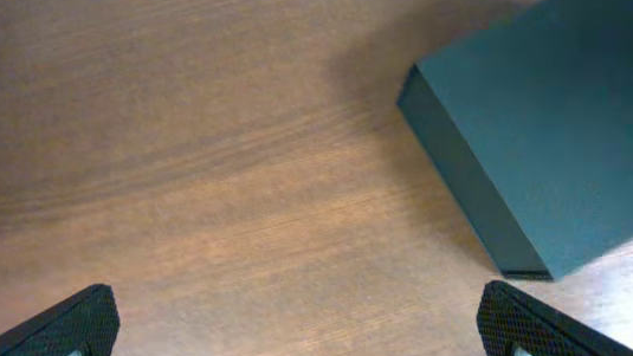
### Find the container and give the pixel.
(561, 120)

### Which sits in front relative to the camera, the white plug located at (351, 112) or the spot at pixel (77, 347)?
no white plug in view

